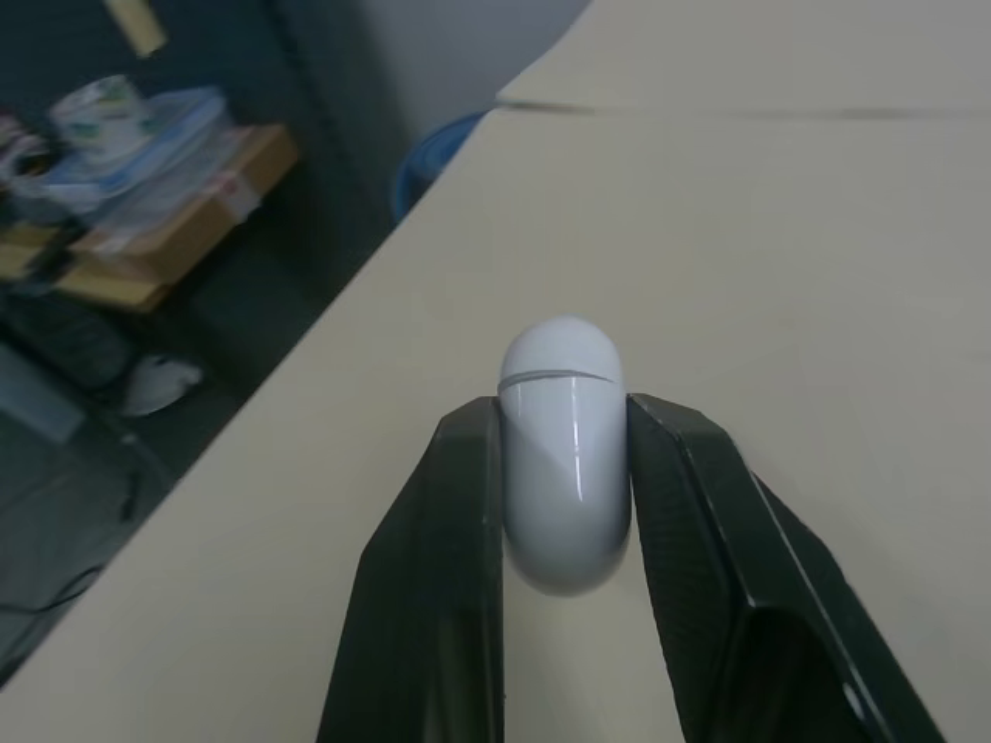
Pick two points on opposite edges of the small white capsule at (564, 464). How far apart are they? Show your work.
Real size ≈ 4.2 cm
Endpoints: (557, 318), (572, 595)
Size in pixels = sqrt((572 - 557)^2 + (595 - 318)^2) = 277 px
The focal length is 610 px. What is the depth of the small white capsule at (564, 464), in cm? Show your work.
Distance = focal length * real size / size in pixels = 610 * 4.2 / 277 = 9.2 cm
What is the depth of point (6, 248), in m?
0.845
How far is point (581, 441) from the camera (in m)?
0.086
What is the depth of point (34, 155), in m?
0.813
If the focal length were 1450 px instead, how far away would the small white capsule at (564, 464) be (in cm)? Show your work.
Distance = focal length * real size / size in pixels = 1450 * 4.2 / 277 = 22.0 cm
